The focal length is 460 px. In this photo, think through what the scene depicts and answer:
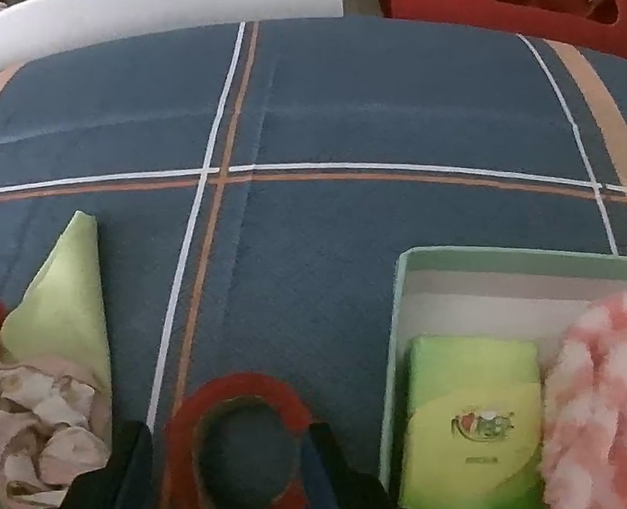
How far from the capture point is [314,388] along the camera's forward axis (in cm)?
16.1

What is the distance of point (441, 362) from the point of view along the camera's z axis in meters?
0.140

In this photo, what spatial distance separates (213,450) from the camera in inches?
5.89

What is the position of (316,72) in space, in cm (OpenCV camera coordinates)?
(0.5, -10.7, 25.7)

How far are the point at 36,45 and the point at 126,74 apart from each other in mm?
153

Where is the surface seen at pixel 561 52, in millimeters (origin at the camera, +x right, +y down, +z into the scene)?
(184, -148, 275)

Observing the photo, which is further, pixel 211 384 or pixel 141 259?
pixel 141 259

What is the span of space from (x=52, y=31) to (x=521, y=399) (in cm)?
42.2

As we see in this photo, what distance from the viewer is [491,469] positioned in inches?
4.74

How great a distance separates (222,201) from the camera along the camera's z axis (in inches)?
8.17

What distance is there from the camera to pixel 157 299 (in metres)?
0.183

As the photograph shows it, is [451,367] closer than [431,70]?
Yes

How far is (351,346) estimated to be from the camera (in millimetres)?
170

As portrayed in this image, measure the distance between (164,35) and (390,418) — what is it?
0.296 meters

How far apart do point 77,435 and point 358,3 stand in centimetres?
45.1

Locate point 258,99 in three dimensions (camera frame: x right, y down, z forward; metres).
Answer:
(-0.028, -0.087, 0.245)

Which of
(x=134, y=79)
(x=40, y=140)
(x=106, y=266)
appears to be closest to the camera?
(x=106, y=266)

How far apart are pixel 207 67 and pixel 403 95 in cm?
11.9

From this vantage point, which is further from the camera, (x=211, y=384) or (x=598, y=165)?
(x=598, y=165)

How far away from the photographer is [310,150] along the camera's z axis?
0.222 metres

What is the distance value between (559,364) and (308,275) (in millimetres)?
102

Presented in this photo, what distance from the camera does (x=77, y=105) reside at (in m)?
0.259

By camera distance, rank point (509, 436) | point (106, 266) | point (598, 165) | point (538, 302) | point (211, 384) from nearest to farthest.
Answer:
point (509, 436) → point (211, 384) → point (538, 302) → point (106, 266) → point (598, 165)
